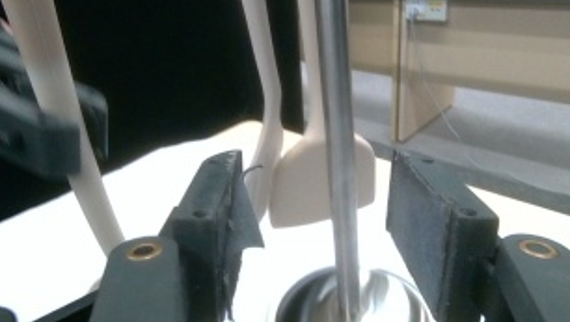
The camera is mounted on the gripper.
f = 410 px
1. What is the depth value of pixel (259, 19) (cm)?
23.6 cm.
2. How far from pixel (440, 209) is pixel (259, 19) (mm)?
188 mm.
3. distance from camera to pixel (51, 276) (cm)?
43.0 cm.
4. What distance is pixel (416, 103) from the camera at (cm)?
189.3 cm.
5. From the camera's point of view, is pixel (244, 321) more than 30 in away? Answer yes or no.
No.
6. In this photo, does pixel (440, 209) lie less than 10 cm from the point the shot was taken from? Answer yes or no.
Yes.
